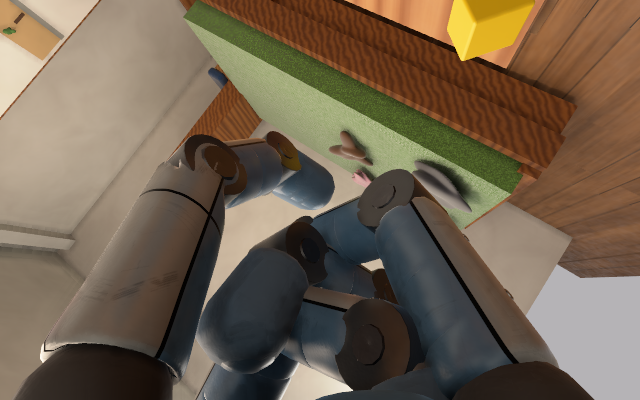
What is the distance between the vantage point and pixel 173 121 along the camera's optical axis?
11.582ft

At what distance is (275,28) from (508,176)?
137.1 centimetres

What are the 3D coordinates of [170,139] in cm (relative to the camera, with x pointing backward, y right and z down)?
(-347.9, -159.3, -64.5)

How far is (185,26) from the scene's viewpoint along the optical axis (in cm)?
321.9

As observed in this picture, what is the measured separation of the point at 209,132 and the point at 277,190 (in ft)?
9.220

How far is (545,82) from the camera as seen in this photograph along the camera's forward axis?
1.443 m

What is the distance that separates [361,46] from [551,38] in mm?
787

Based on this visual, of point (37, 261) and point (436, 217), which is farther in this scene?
point (37, 261)

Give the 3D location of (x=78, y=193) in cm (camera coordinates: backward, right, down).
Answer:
(-324.9, -240.3, -6.5)

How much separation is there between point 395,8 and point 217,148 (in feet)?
1.723

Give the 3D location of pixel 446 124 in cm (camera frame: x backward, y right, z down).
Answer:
(-148.6, 57.6, -34.4)

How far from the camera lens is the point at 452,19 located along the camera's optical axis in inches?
8.60

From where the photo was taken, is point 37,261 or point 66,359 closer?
point 66,359

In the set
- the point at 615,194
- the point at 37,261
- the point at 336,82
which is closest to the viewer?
the point at 336,82

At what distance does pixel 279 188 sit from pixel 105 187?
13.287 feet

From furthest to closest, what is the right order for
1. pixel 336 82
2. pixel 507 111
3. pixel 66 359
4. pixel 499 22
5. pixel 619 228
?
1. pixel 619 228
2. pixel 336 82
3. pixel 507 111
4. pixel 499 22
5. pixel 66 359

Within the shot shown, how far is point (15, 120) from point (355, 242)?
340.8cm

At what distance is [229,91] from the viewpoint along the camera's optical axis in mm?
2779

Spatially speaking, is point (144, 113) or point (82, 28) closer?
point (82, 28)

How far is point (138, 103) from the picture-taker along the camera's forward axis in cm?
325.4

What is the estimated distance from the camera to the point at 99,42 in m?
2.673

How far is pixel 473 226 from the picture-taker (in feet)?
8.832

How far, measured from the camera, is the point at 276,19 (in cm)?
176.1
